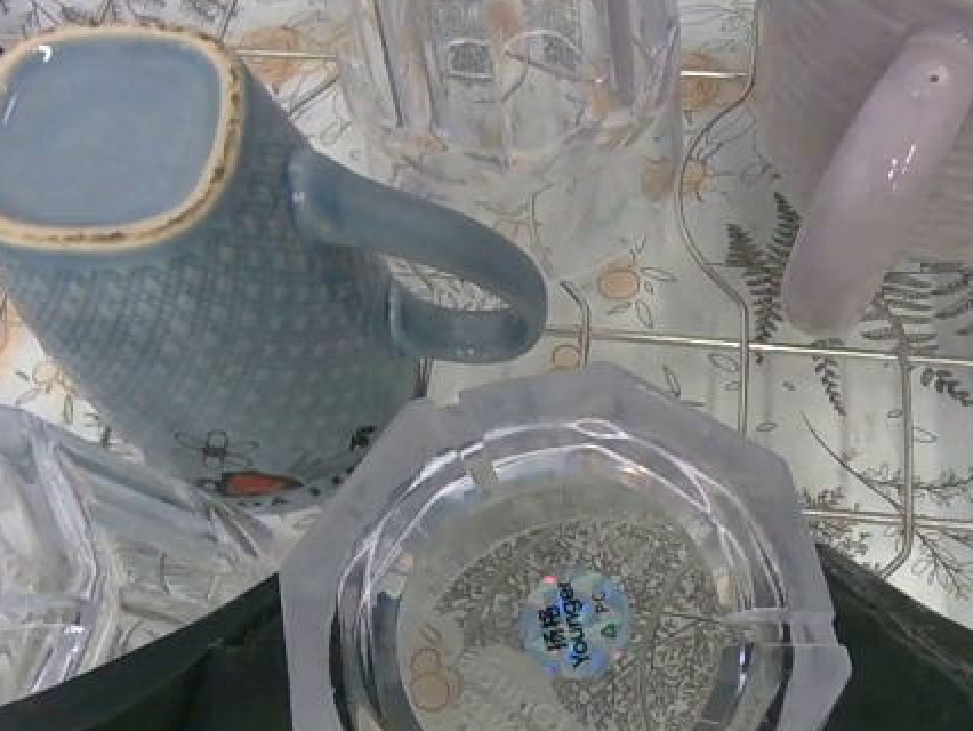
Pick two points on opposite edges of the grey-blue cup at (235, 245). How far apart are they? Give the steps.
Actual span ~ 6.3 cm
Edges: (112, 426), (307, 141)
Span in pixels = sqrt((307 - 112)**2 + (426 - 141)**2) = 345 px
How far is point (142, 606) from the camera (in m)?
0.12
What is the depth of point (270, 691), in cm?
10.8
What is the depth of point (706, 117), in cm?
29.7
